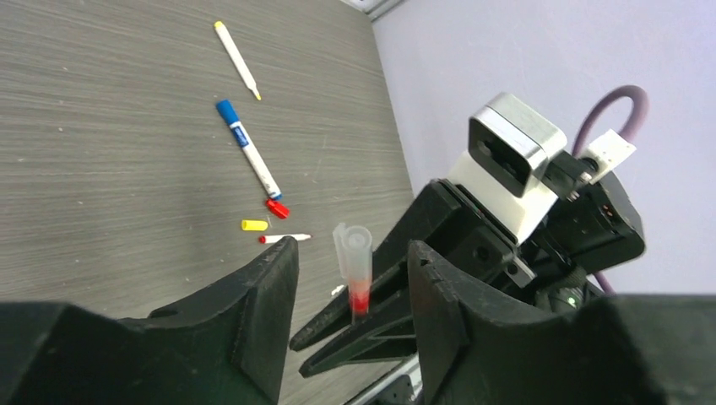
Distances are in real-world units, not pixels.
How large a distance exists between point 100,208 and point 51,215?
37mm

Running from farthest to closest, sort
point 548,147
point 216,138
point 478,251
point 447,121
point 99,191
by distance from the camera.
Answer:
point 447,121
point 216,138
point 99,191
point 478,251
point 548,147

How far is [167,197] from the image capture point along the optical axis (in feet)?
1.274

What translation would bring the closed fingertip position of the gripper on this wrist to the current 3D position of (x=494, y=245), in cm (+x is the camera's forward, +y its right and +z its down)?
(3.5, 7.2, 0.3)

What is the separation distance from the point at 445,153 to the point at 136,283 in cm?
59.2

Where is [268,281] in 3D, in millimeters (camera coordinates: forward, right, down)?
(98, -24, 21)

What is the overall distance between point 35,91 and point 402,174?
1.904 ft

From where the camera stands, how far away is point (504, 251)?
18.4 cm

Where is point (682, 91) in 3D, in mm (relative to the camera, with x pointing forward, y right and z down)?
(520, 468, -163)

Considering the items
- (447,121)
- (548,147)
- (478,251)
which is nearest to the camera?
(548,147)

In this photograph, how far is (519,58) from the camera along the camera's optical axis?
0.651 meters

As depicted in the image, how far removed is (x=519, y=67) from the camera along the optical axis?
0.652 metres

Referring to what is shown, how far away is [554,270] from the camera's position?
26.0 cm

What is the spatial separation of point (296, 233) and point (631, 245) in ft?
1.252

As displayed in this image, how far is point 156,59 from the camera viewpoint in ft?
1.362

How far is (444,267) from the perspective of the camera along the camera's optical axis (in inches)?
4.24

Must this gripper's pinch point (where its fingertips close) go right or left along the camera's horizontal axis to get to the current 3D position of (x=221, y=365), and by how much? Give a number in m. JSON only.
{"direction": "left", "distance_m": 0.022}

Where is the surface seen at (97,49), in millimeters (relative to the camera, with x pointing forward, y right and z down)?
(371, -268, -160)

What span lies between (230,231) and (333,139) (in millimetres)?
258

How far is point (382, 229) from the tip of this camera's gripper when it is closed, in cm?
51.8

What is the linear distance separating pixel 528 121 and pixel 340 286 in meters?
0.424

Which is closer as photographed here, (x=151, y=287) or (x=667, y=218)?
(x=151, y=287)

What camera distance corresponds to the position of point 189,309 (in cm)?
7.5

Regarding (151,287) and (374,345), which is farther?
(151,287)

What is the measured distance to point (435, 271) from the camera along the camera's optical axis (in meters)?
0.104

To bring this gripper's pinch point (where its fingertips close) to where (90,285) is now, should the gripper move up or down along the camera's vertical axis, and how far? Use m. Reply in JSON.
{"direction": "down", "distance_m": 0.054}

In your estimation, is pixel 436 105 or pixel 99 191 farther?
pixel 436 105
